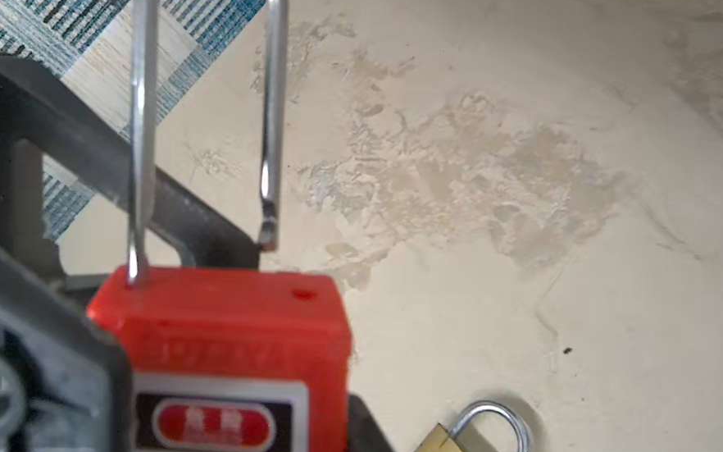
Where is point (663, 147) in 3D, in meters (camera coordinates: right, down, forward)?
(0.169, -0.048, 0.381)

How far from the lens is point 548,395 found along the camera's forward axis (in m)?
0.356

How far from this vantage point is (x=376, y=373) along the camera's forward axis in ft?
1.309

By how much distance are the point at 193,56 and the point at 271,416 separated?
67.9 cm

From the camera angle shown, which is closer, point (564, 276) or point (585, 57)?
point (564, 276)

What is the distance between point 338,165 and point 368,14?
0.516 feet

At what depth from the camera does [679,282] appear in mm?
352

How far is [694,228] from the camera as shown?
0.359 metres

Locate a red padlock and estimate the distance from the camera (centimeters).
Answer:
(215, 343), 7.4 centimeters

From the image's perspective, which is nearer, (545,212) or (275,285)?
(275,285)

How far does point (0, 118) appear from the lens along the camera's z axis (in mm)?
112

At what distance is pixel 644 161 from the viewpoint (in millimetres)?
382

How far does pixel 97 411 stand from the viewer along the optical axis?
62 mm

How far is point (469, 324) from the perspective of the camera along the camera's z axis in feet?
1.272

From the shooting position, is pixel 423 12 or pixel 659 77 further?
pixel 423 12

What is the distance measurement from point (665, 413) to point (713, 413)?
0.72 inches

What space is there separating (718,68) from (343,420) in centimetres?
38.5

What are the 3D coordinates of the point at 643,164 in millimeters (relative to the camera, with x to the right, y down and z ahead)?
(158, -39, 381)
